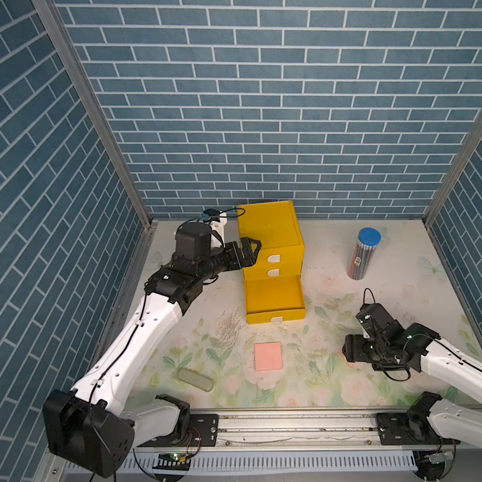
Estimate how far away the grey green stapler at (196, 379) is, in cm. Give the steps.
Actual size ≈ 11.1 cm
Edge pixels: (178, 372), (214, 386)
Size in the image = sqrt((214 - 178)^2 + (386 - 372)^2) = 39 px
Focal length ≈ 300 px
Depth = focal length * actual size / size in the image = 300 * 11.1 / 39 = 85.4 cm
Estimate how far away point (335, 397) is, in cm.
81.3
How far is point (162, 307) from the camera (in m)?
0.494
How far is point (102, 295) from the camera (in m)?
0.960
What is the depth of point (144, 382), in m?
0.834
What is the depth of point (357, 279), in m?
1.049
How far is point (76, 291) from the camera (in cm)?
83.1
